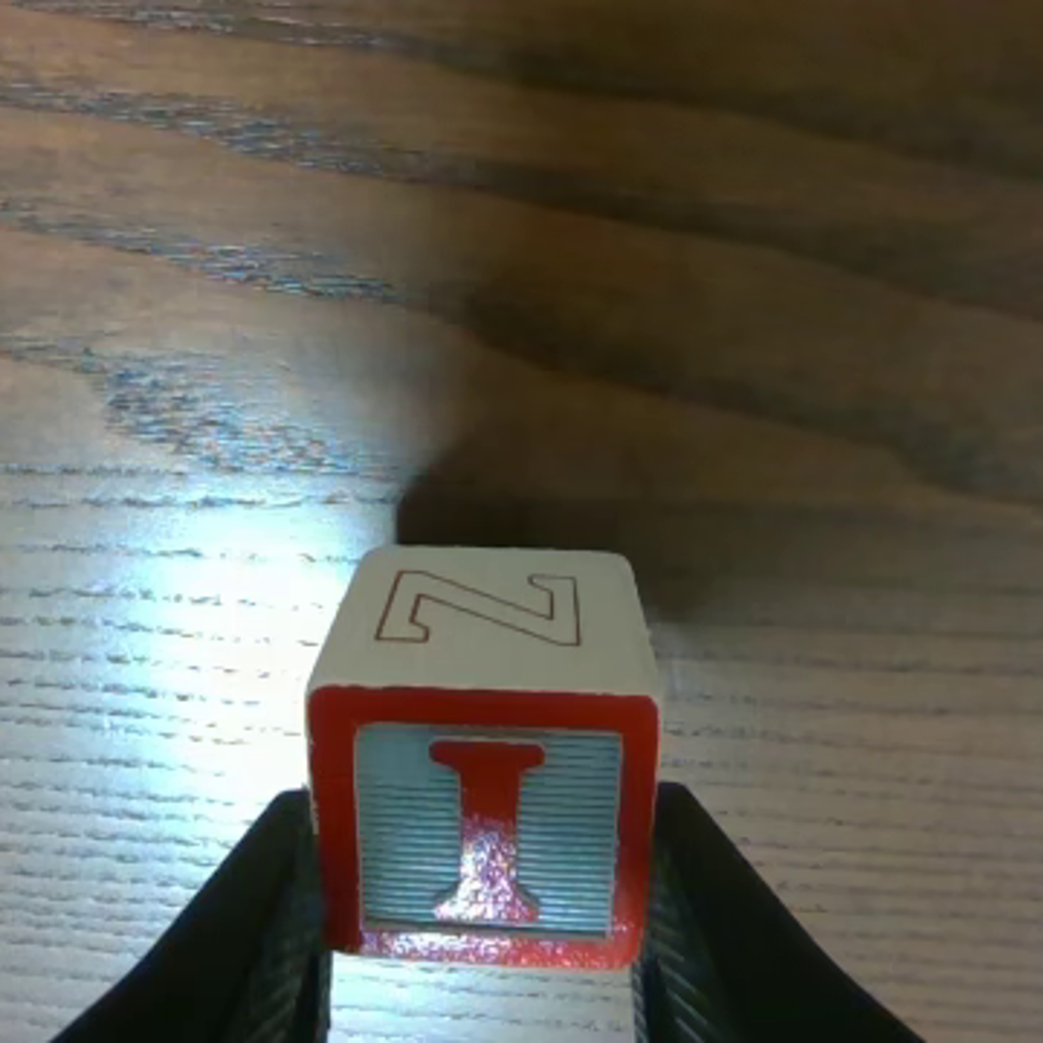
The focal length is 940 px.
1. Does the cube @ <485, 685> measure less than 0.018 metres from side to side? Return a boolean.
False
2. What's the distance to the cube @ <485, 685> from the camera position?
I'd estimate 7.7 centimetres.
